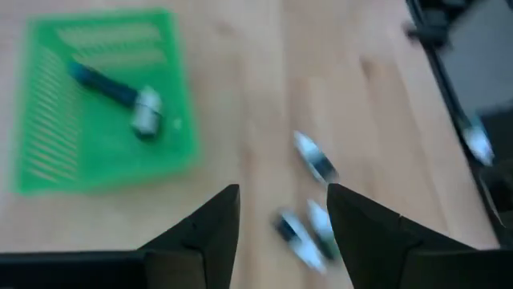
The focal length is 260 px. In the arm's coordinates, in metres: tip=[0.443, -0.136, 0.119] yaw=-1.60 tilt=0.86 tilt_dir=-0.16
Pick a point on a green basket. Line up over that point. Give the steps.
Green basket: pixel (82, 152)
Spot straight below the gripper: (250, 239)
Offset right in the picture ≈ -0.147 m
Offset up in the picture ≈ 0.067 m
Picture right, in the arm's axes = (cos(yaw), sin(yaw)) = (cos(-1.60), sin(-1.60)) = (-0.029, -1.000)
Picture up, in the arm's axes = (-sin(yaw), cos(yaw)) = (1.000, -0.029)
Move = offset right · picture right + offset up · picture up = -0.147 · (-0.029, -1.000) + 0.067 · (1.000, -0.029) = (0.071, 0.145) m
Goal = tip + move = (0.443, -0.136) + (0.071, 0.145) = (0.514, 0.009) m
Distance to move = √(0.071² + 0.145²) = 0.161 m
Lined up to begin with (within 0.02 m)? 0.161 ≥ 0.02, so no
